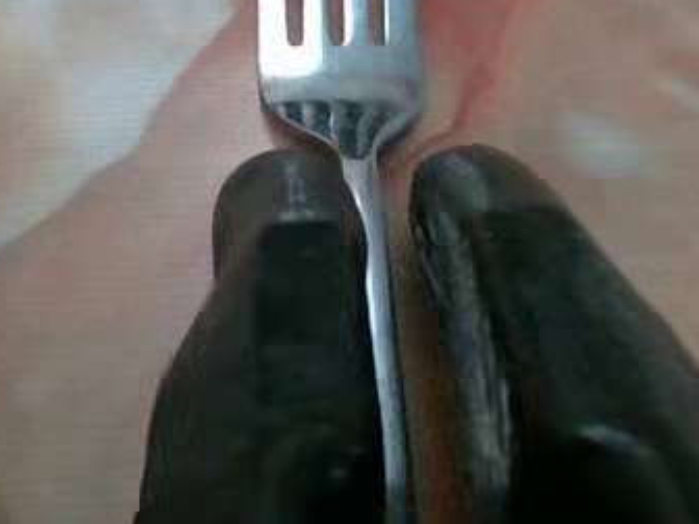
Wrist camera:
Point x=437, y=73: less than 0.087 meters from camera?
No.
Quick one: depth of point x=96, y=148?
Somewhere near 0.113 meters.
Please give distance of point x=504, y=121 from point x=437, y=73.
0.012 meters
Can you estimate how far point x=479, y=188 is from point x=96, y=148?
0.052 meters
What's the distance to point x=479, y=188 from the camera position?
It's about 0.102 meters away.
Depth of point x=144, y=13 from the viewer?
0.124 meters from the camera.
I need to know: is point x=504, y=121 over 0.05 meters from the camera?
Yes.
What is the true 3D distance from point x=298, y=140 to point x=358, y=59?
~0.015 meters
